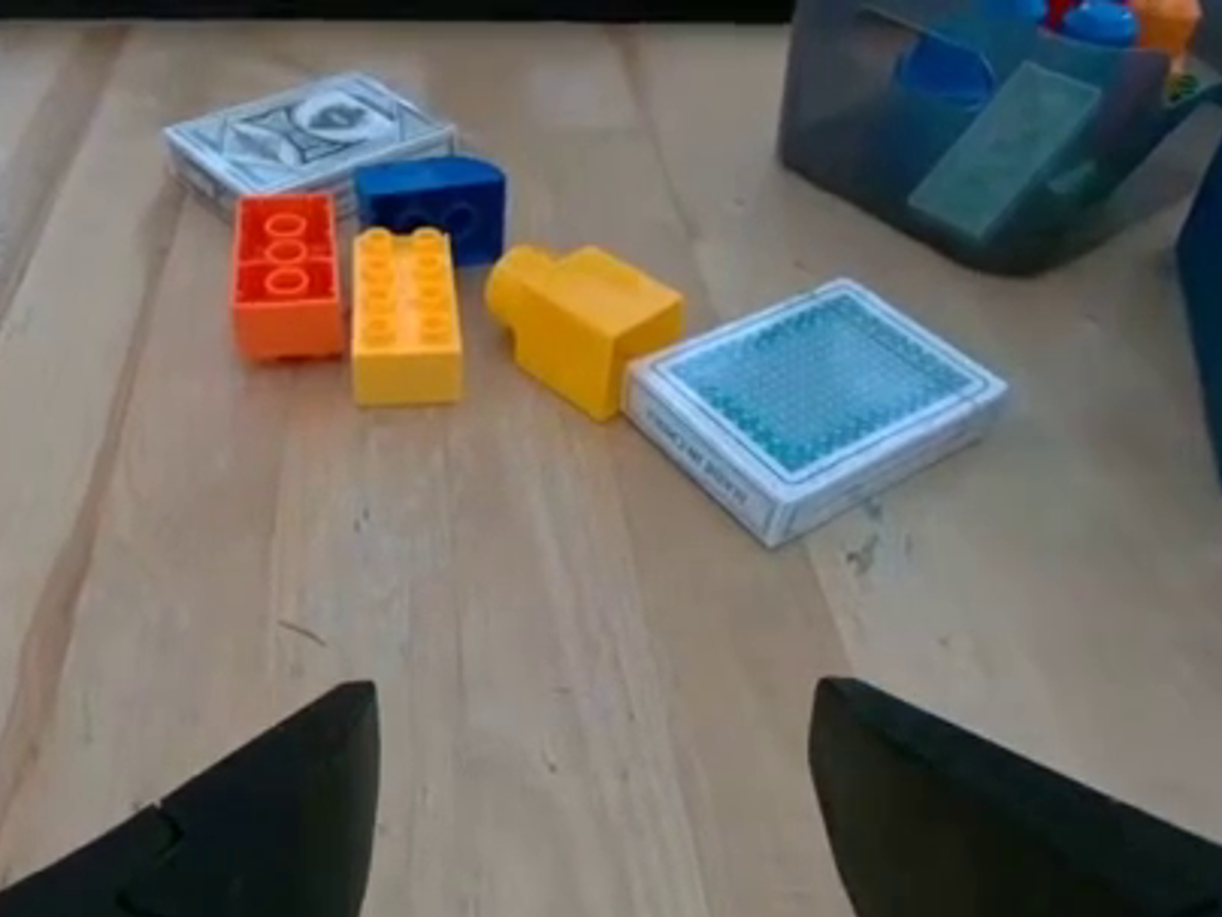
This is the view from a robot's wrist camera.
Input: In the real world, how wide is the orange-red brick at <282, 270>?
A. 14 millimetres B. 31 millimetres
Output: B
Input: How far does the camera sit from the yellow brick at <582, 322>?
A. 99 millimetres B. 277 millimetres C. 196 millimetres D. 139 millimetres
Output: B
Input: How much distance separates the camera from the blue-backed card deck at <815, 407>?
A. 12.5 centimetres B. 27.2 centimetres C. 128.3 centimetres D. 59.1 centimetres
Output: B
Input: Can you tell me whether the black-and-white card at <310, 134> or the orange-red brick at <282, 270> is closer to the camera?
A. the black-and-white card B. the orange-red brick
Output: B
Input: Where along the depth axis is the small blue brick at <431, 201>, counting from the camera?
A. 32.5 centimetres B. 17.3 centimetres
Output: A
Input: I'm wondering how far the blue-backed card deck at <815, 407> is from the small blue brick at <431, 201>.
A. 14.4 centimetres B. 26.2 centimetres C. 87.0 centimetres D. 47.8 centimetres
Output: A
